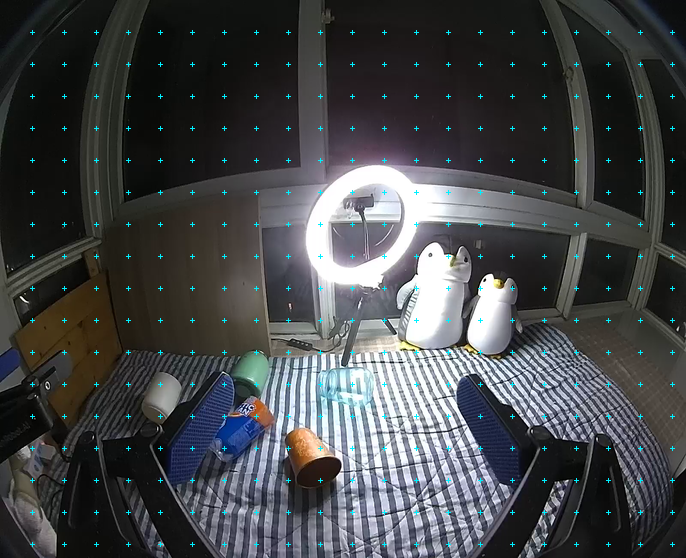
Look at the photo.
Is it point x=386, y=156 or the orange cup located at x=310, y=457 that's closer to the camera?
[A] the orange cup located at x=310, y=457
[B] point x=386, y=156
[A]
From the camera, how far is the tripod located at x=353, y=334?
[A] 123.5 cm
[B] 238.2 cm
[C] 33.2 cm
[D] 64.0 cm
[D]
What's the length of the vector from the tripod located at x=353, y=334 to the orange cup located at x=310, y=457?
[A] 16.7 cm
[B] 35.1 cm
[B]
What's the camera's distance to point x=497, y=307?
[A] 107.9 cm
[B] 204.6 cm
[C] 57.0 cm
[C]
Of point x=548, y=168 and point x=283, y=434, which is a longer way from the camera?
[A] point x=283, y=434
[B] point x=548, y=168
[B]
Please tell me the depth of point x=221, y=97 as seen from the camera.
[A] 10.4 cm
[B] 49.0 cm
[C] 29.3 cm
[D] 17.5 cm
[B]
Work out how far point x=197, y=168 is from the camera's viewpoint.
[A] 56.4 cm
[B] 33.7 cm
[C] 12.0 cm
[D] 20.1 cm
[A]
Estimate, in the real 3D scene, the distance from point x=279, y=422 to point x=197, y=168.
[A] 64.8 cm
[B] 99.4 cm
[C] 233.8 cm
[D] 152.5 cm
[A]
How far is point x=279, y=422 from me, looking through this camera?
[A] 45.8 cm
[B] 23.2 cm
[A]
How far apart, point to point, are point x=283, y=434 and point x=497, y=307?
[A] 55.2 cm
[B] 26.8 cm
[A]
